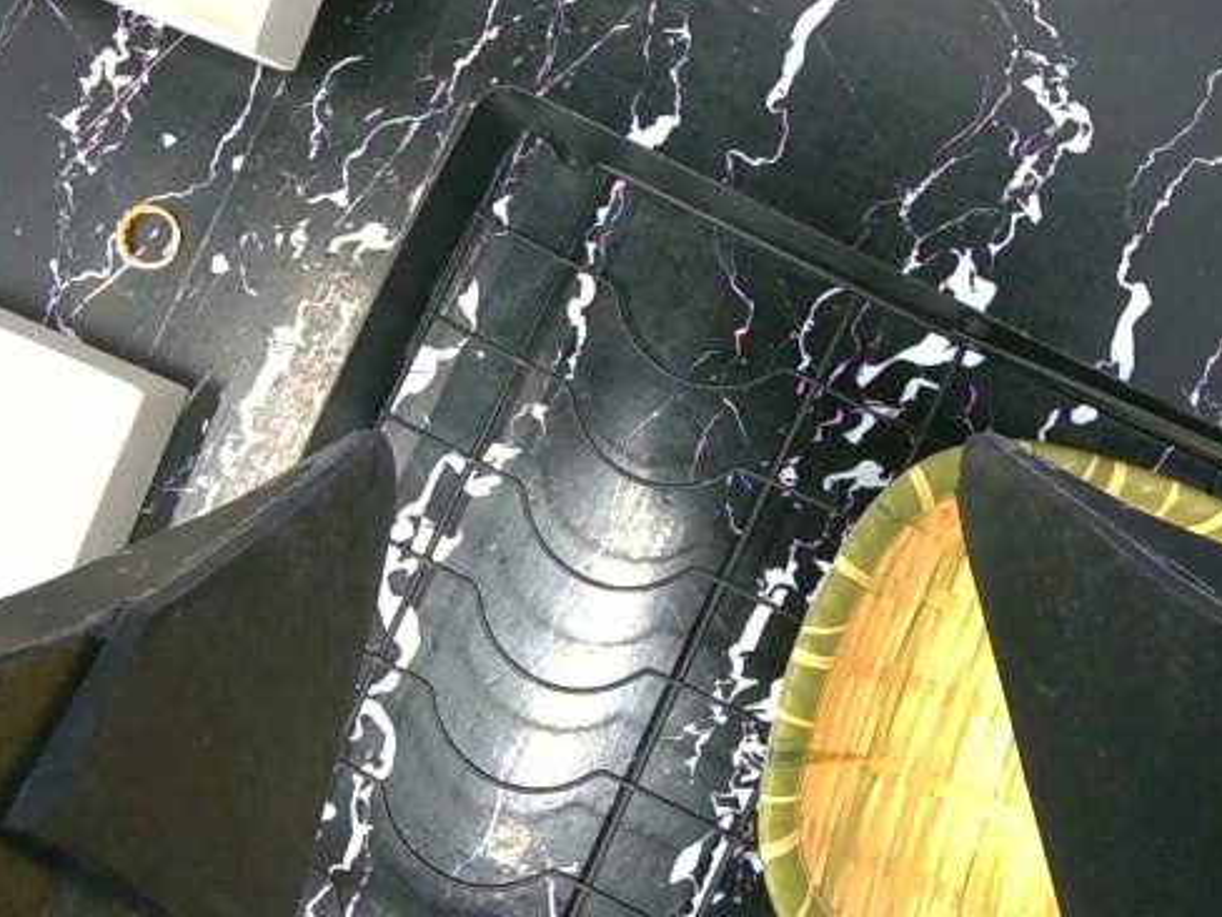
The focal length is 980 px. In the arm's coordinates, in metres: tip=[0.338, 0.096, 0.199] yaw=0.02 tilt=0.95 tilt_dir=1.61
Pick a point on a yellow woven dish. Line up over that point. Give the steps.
Yellow woven dish: at (892, 815)
Spot straight below the gripper: (696, 428)
Gap right in the image ≈ 0.058 m
Gap up in the image ≈ -0.116 m
Image right, in the arm's axes = (cos(yaw), sin(yaw)) = (cos(0.02), sin(0.02)) = (1.000, 0.020)
Image up, in the arm's axes = (-sin(yaw), cos(yaw)) = (-0.020, 1.000)
Move = gap right · image right + gap up · image up = 0.058 · (1.000, 0.020) + (-0.116) · (-0.020, 1.000) = (0.060, -0.115) m
Target = tip + move = (0.338, 0.096) + (0.060, -0.115) = (0.398, -0.019) m
Distance to move = √(0.060² + (-0.115)²) = 0.130 m
Lined up to begin with (within 0.02 m)? 0.130 ≥ 0.02, so no
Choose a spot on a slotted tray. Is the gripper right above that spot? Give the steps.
Slotted tray: at (649, 392)
Spot straight below the gripper: (696, 428)
Gap right in the image ≈ -0.017 m
Gap up in the image ≈ 0.012 m
Image right, in the arm's axes = (cos(yaw), sin(yaw)) = (cos(0.02), sin(0.02)) = (1.000, 0.020)
Image up, in the arm's axes = (-sin(yaw), cos(yaw)) = (-0.020, 1.000)
Move = gap right · image right + gap up · image up = -0.017 · (1.000, 0.020) + 0.012 · (-0.020, 1.000) = (-0.017, 0.012) m
Target = tip + move = (0.338, 0.096) + (-0.017, 0.012) = (0.321, 0.108) m
Distance to move = √((-0.017)² + 0.012²) = 0.021 m
Lined up (within 0.02 m)? 0.021 ≥ 0.02, so no
